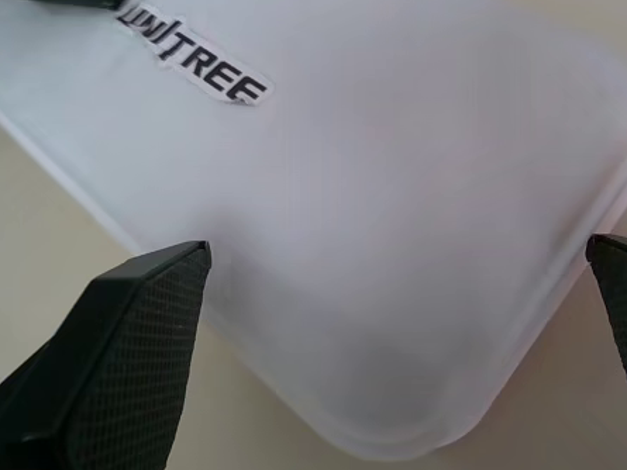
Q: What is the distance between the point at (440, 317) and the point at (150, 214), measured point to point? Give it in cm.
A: approximately 6.4 centimetres
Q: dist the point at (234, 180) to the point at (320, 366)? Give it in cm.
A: approximately 4.3 centimetres
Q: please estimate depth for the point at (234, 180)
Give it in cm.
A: approximately 11.7 centimetres
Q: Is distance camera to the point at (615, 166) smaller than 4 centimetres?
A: nope
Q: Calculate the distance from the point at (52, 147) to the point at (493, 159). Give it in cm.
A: approximately 11.2 centimetres
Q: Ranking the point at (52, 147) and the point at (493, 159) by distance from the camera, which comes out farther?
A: the point at (52, 147)
